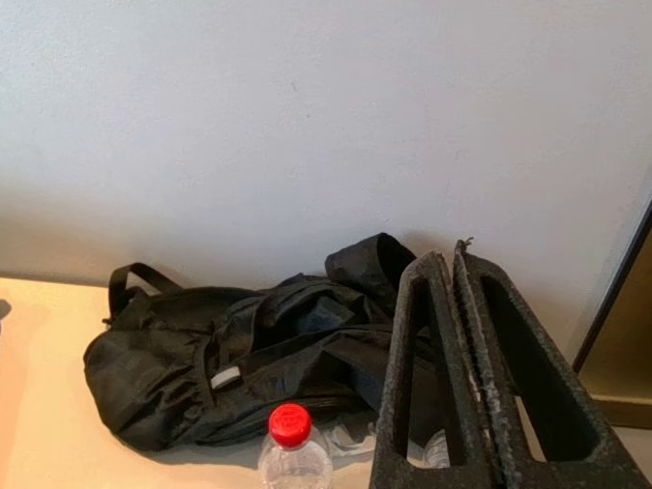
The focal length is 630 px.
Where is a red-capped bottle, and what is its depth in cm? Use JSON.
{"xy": [295, 462], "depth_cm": 49.1}
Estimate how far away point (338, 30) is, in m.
0.547
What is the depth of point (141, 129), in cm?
64.5
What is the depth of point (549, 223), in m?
0.693
